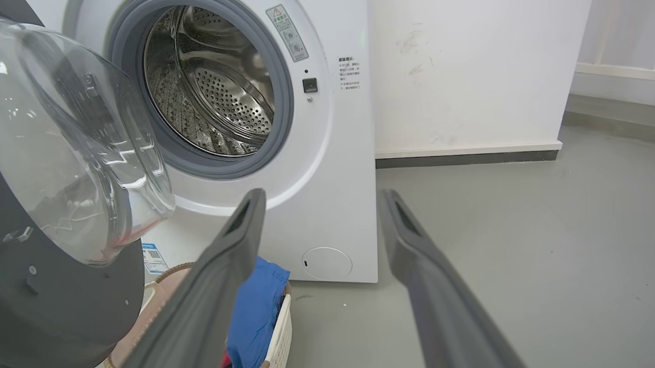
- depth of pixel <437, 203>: 94.0 centimeters
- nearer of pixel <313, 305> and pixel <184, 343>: Pixel <184, 343>
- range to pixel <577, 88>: 136.1 centimeters
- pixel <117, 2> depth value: 42.4 centimeters
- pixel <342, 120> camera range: 46.2 centimeters
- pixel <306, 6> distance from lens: 38.4 centimeters
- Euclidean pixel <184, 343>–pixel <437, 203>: 96.0 centimeters
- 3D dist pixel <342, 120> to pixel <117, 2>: 40.1 centimeters
